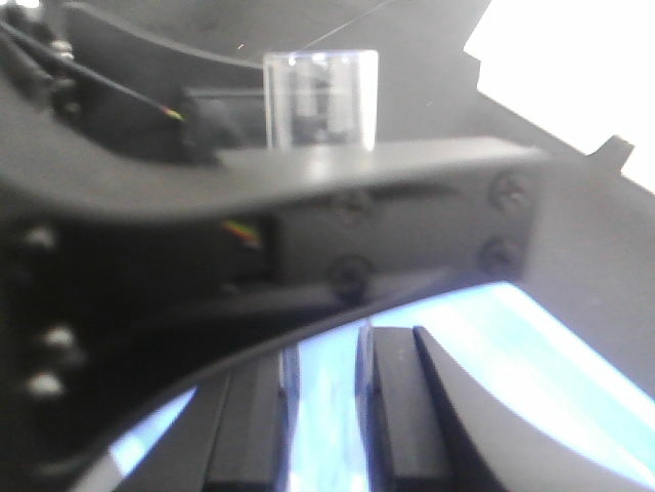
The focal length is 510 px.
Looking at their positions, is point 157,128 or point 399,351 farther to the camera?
point 157,128

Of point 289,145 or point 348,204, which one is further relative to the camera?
point 289,145

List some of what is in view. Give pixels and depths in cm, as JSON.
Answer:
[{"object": "test tube", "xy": [325, 411], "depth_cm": 13.5}]

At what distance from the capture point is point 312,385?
12.4cm

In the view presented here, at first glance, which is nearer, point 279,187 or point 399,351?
point 279,187

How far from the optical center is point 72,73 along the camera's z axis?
0.161 metres

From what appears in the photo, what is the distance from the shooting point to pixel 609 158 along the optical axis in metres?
0.474

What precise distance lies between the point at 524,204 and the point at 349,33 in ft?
1.920

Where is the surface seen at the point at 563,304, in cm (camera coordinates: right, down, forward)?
(17.7, 5.6, 38.9)

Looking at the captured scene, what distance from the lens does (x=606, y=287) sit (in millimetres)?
398

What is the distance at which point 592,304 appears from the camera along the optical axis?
0.389 metres

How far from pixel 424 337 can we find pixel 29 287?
71mm

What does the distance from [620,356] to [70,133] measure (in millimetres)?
397

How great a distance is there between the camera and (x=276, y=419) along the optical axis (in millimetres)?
81

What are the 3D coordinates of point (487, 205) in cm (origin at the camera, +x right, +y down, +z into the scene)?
(2.1, -0.3, 6.7)

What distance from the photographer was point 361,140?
9.0 centimetres

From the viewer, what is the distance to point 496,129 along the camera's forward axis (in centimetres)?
50.5

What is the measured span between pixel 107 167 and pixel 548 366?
13.71 inches
